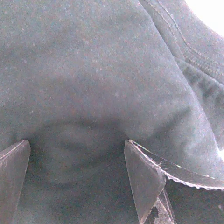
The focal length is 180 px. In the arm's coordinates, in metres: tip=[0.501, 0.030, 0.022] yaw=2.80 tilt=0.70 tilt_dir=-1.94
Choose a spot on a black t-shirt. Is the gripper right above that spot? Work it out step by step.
Black t-shirt: at (74, 70)
Going straight down, the gripper lands at: (76, 143)
Gap right in the image ≈ -0.002 m
Gap up in the image ≈ 0.059 m
Image right, in the arm's axes = (cos(yaw), sin(yaw)) = (cos(2.80), sin(2.80)) = (-0.942, 0.335)
Image up, in the arm's axes = (-sin(yaw), cos(yaw)) = (-0.335, -0.942)
Move = gap right × image right + gap up × image up = -0.002 × (-0.942, 0.335) + 0.059 × (-0.335, -0.942) = (-0.018, -0.056) m
Goal = tip + move = (0.501, 0.030) + (-0.018, -0.056) = (0.483, -0.026) m
Length of the move = √((-0.018)² + (-0.056)²) = 0.059 m
Lined up (within 0.02 m)? 0.059 ≥ 0.02, so no
